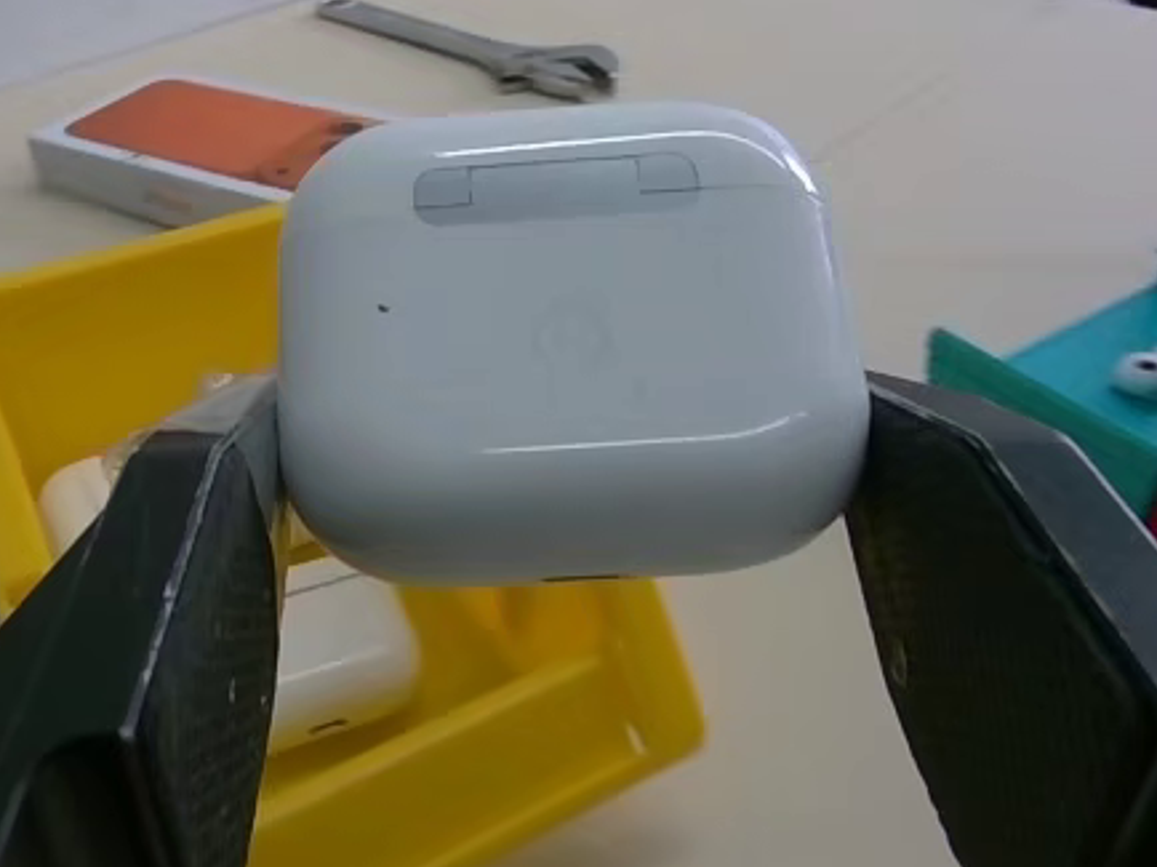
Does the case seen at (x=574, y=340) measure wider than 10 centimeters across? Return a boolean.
False
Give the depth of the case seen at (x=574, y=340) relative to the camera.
Roughly 0.092 meters.
